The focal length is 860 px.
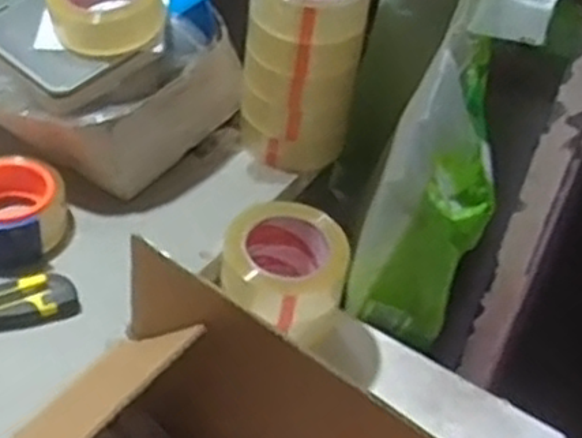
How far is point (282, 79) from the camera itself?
32.83 inches

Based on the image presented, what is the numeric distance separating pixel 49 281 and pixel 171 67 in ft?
0.831

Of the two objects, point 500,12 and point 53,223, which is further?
point 53,223

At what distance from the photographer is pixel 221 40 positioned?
894 mm

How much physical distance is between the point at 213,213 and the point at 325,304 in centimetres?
15.6

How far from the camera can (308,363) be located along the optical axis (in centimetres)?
55.2

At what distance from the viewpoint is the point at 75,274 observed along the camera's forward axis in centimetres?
77.3

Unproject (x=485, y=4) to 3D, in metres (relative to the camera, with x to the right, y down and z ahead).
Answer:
(0.164, -0.180, 0.720)

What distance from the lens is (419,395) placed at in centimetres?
84.0

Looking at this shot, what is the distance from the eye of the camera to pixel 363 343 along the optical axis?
869 mm

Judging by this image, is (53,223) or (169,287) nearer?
(169,287)

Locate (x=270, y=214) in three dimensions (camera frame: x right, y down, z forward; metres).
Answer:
(-0.019, -0.004, 0.797)

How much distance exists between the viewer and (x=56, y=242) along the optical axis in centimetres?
78.1

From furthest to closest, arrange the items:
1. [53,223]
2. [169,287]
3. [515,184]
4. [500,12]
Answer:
[515,184], [53,223], [500,12], [169,287]

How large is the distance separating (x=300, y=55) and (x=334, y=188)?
11.86 inches

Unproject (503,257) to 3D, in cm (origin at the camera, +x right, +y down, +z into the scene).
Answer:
(22.3, 3.9, 92.3)

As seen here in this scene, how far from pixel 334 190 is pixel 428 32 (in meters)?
0.315

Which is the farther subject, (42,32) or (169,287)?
(42,32)

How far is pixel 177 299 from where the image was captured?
602 millimetres

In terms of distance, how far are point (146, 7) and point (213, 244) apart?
24.8cm

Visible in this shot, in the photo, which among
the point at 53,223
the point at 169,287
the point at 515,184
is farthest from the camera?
the point at 515,184

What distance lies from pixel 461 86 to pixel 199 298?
1.070 feet

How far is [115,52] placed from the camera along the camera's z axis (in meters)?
0.826
